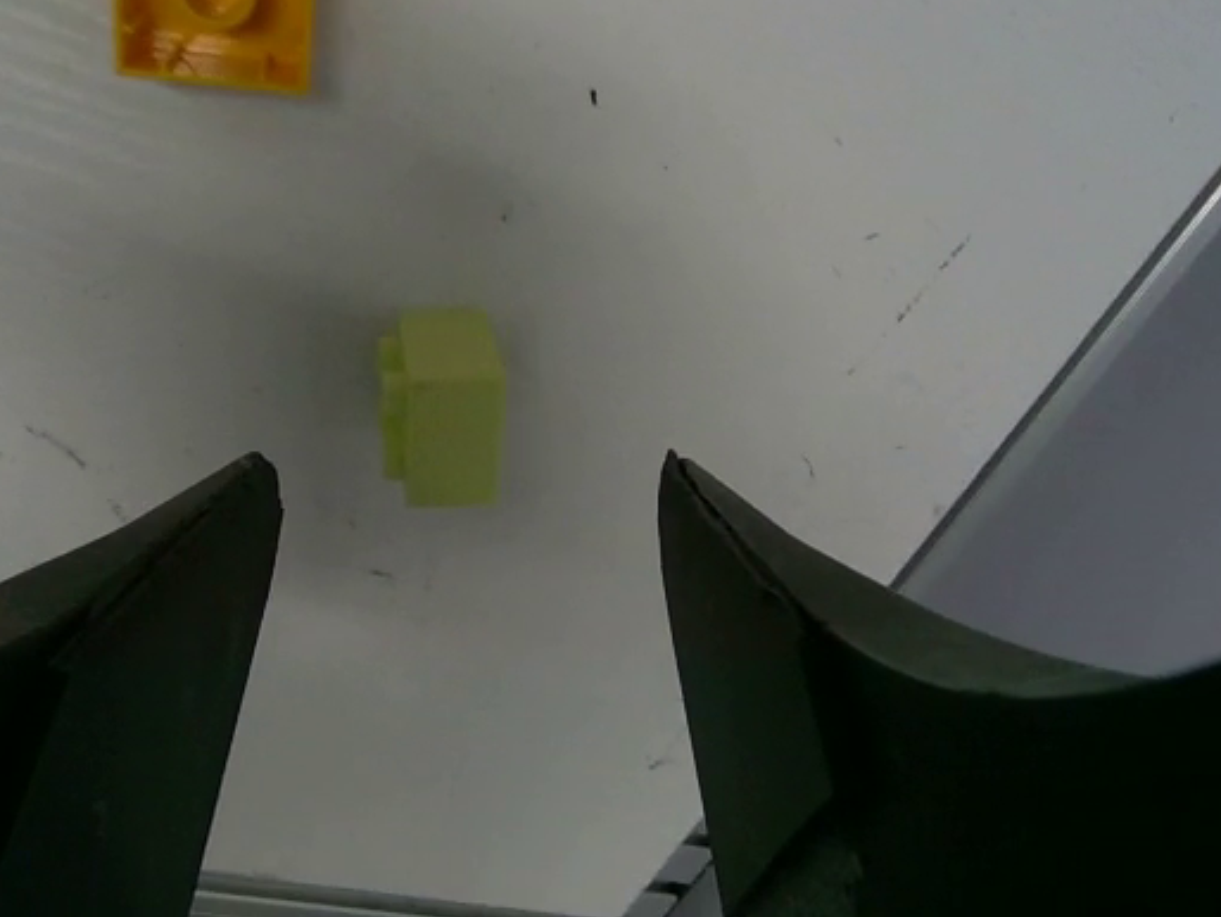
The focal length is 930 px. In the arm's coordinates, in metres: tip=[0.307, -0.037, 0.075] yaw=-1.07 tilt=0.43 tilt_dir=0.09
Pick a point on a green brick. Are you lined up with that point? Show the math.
Green brick: pixel (440, 357)
Where the gripper would land: (434, 344)
Error right in the image ~ 0.001 m
Error up in the image ~ -0.003 m
Image right, in the arm's axes = (cos(yaw), sin(yaw)) = (cos(-1.07), sin(-1.07)) = (0.480, -0.877)
Image up, in the arm's axes = (-sin(yaw), cos(yaw)) = (0.877, 0.480)
Move = error right * image right + error up * image up = 0.001 * (0.480, -0.877) + (-0.003) * (0.877, 0.480) = (-0.002, -0.002) m
Goal = tip + move = (0.307, -0.037) + (-0.002, -0.002) = (0.305, -0.039) m
Length of the move = sqrt((-0.002)**2 + (-0.002)**2) = 0.003 m
Lined up (within 0.02 m)? 0.003 < 0.02, so yes
